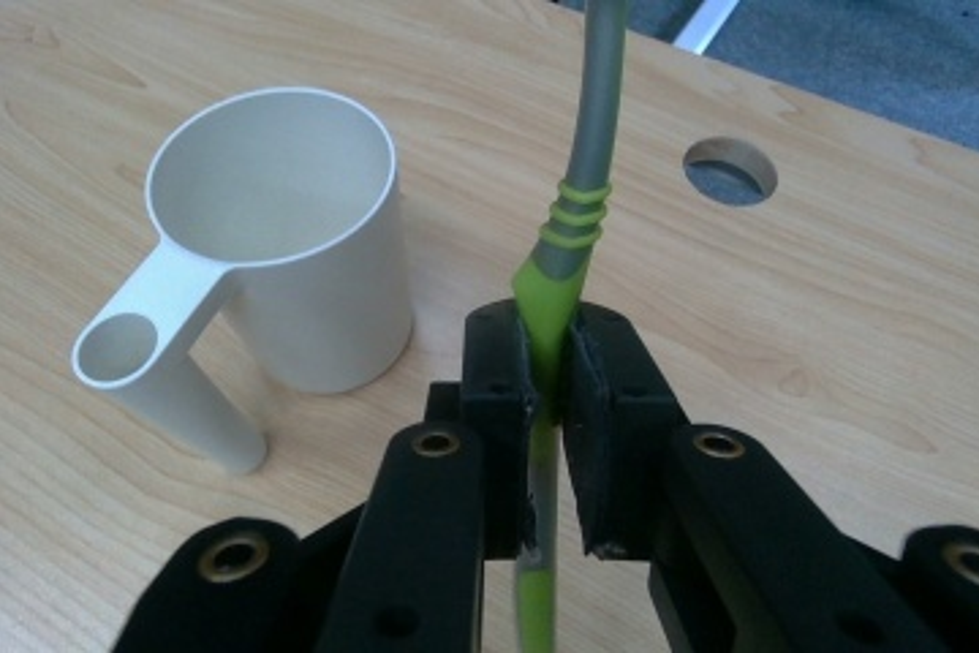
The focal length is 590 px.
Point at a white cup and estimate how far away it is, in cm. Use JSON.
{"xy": [270, 189], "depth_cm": 22.4}
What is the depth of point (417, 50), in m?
0.362
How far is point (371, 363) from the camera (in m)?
0.232
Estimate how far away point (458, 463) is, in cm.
6.9
